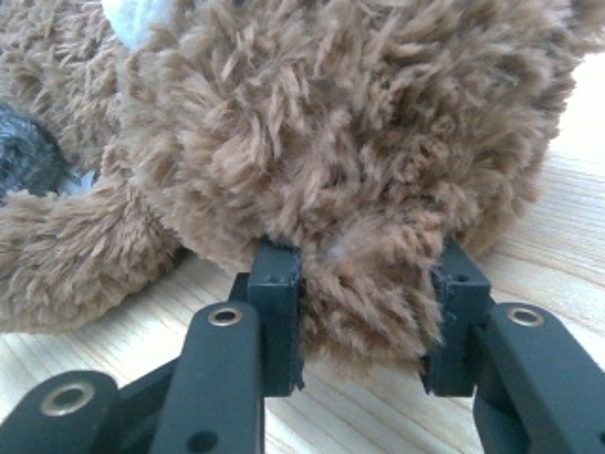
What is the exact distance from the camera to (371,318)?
0.073 metres

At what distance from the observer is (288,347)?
0.072 meters

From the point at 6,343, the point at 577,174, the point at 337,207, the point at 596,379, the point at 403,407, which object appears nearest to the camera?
the point at 596,379

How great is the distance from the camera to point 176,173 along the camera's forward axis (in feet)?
0.269

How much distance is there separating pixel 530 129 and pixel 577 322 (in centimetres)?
6.6

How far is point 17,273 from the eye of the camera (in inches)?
5.90

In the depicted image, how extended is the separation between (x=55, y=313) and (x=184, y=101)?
0.410 ft

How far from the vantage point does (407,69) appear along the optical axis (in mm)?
66

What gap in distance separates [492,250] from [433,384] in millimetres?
73

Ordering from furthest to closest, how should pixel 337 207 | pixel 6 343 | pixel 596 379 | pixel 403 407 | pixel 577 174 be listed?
1. pixel 6 343
2. pixel 577 174
3. pixel 403 407
4. pixel 337 207
5. pixel 596 379

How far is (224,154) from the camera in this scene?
3.25 inches

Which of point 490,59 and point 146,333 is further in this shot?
point 146,333

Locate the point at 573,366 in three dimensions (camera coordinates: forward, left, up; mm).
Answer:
(55, -37, -19)

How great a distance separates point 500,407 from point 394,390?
0.184ft

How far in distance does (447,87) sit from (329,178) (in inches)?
1.01

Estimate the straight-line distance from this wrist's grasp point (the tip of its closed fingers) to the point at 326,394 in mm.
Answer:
46

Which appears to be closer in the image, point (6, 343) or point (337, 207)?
point (337, 207)

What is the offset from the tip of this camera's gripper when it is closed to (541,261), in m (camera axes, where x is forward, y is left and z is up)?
(0.014, -0.062, -0.004)

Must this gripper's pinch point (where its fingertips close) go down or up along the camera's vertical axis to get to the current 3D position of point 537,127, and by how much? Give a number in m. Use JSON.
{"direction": "up", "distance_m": 0.025}

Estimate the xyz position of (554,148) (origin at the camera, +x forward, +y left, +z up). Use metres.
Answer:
(0.153, -0.097, 0.030)

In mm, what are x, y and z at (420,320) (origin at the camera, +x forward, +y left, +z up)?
(72, -21, -17)

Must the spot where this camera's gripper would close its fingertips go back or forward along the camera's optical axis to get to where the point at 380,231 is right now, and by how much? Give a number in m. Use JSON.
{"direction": "back", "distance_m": 0.039}

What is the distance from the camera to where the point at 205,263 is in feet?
0.602

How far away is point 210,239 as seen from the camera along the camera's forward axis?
87mm

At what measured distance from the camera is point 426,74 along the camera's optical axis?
67 mm
